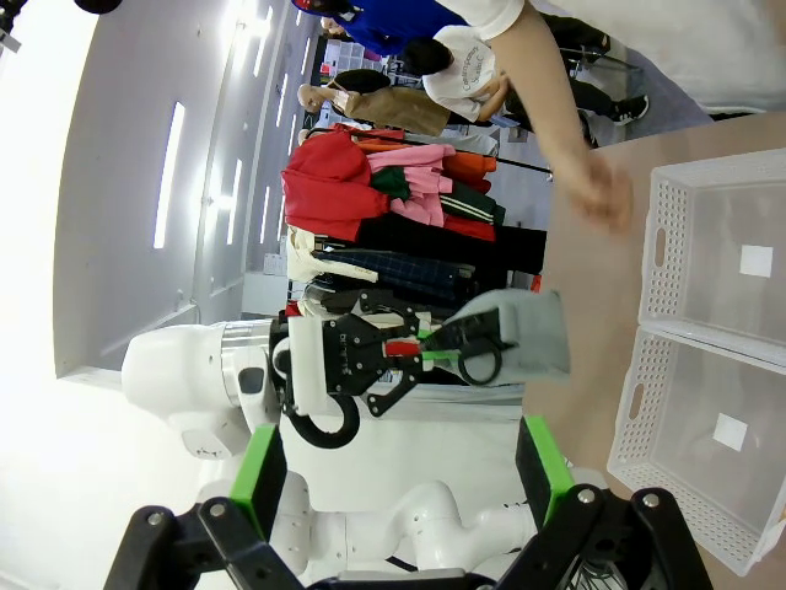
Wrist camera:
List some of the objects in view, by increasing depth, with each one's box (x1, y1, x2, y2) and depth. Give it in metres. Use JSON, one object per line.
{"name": "white plastic basket", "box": [608, 329, 786, 575], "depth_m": 0.476}
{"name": "white plastic basket", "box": [640, 149, 786, 368], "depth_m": 0.477}
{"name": "black sneaker", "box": [609, 95, 650, 127], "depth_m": 1.709}
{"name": "red jacket", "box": [281, 133, 389, 241], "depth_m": 1.778}
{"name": "pink garment", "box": [367, 144, 456, 227], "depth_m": 1.791}
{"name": "dark plaid garment", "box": [313, 251, 459, 301], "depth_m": 1.907}
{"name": "black sneaker", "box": [583, 36, 612, 65], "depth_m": 1.934}
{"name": "cream garment", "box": [286, 226, 378, 283], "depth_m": 1.956}
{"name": "mannequin", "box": [298, 84, 453, 136], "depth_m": 2.855}

